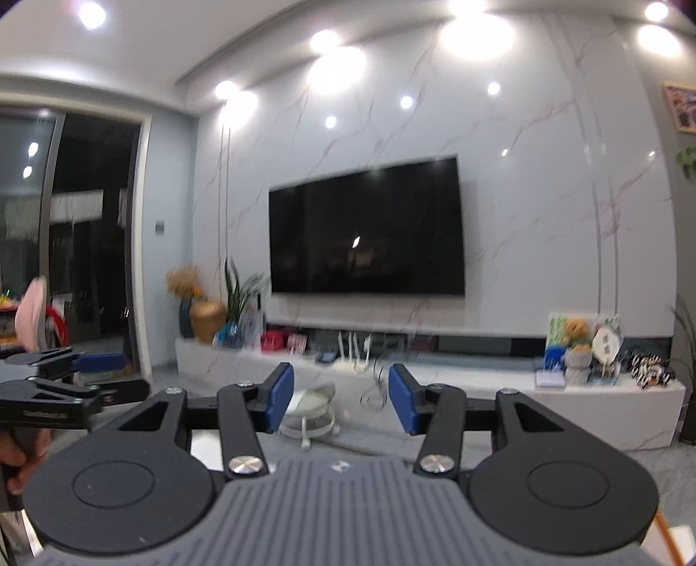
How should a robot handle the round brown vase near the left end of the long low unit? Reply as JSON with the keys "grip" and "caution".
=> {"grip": "hold it gently around the body and keep it upright", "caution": "it may be breakable, so avoid knocking it or the plants beside it"}
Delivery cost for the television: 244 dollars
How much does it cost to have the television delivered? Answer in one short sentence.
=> Delivery of the television costs 244 dollars.
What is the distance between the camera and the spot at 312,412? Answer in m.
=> 1.51
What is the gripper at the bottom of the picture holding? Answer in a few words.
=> Nothing, its jaws are empty
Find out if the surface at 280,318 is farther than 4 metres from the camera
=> No.
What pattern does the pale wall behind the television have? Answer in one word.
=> Marble
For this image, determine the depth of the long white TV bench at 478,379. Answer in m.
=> 1.45
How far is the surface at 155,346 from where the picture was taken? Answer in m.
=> 2.58
